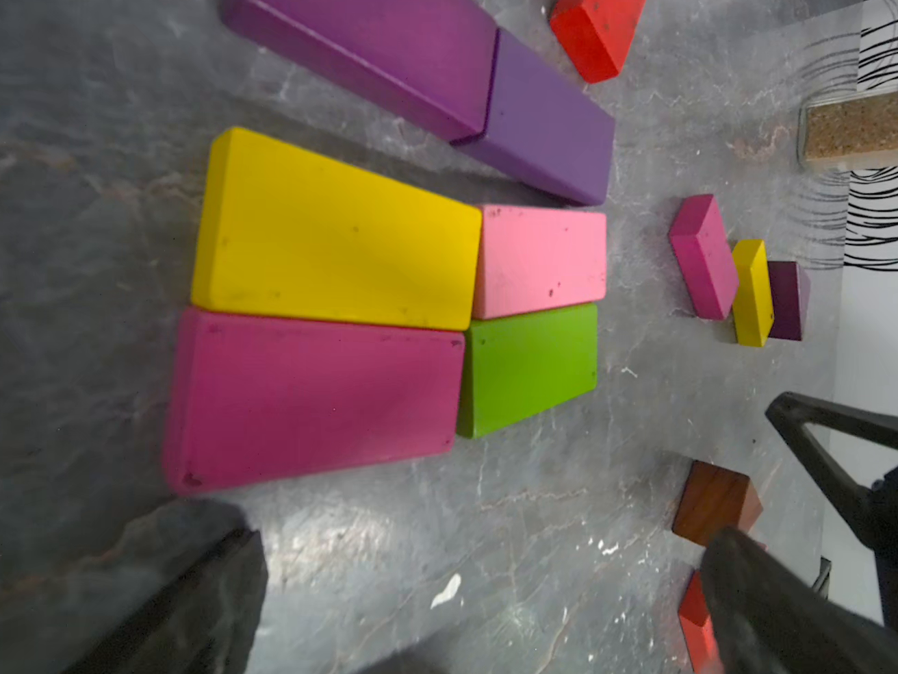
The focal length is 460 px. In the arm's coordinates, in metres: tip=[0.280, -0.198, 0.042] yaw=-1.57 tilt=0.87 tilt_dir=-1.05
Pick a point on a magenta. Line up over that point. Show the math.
Magenta: pixel (311, 392)
Going straight down, the gripper lands at: (383, 485)
Offset right in the image ≈ -0.025 m
Offset up in the image ≈ 0.032 m
Image right, in the arm's axes = (cos(yaw), sin(yaw)) = (cos(-1.57), sin(-1.57)) = (0.001, -1.000)
Image up, in the arm's axes = (-sin(yaw), cos(yaw)) = (1.000, 0.001)
Move = offset right × image right + offset up × image up = -0.025 × (0.001, -1.000) + 0.032 × (1.000, 0.001) = (0.032, 0.025) m
Goal = tip + move = (0.280, -0.198) + (0.032, 0.025) = (0.312, -0.173) m
Length of the move = √(0.032² + 0.025²) = 0.041 m
Lined up already (within 0.02 m)? 0.041 ≥ 0.02, so no
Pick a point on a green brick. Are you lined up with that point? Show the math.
Green brick: pixel (527, 365)
Going straight down, the gripper lands at: (383, 485)
Offset right in the image ≈ 0.040 m
Offset up in the image ≈ 0.026 m
Image right, in the arm's axes = (cos(yaw), sin(yaw)) = (cos(-1.57), sin(-1.57)) = (0.001, -1.000)
Image up, in the arm's axes = (-sin(yaw), cos(yaw)) = (1.000, 0.001)
Move = offset right × image right + offset up × image up = 0.040 × (0.001, -1.000) + 0.026 × (1.000, 0.001) = (0.026, -0.040) m
Goal = tip + move = (0.280, -0.198) + (0.026, -0.040) = (0.306, -0.238) m
Length of the move = √(0.026² + (-0.040)²) = 0.048 m
Lined up (within 0.02 m)? 0.048 ≥ 0.02, so no
